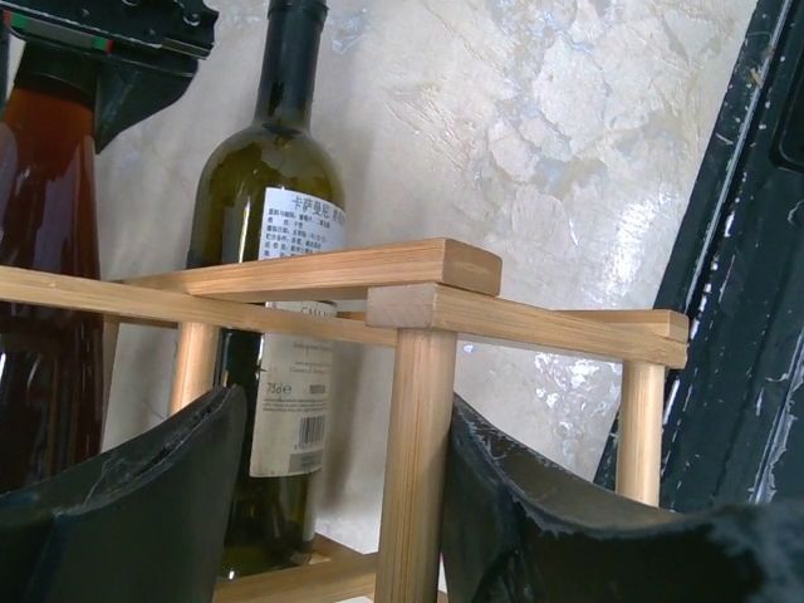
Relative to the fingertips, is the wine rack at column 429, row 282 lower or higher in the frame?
higher

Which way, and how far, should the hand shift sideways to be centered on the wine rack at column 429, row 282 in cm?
right: 2.1

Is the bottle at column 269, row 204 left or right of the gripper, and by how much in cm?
left: 3.2

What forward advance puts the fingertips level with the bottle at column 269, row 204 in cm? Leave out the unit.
11.1

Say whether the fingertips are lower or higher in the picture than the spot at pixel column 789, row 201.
lower

